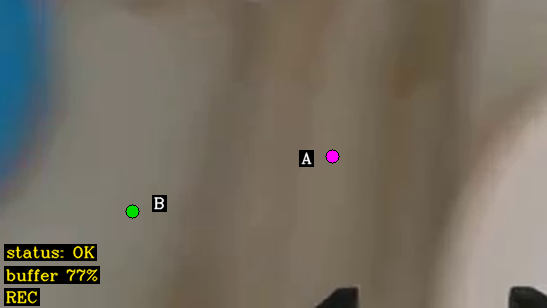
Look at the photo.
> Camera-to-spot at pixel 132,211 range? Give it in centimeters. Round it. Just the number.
31
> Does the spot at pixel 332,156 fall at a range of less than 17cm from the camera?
No.
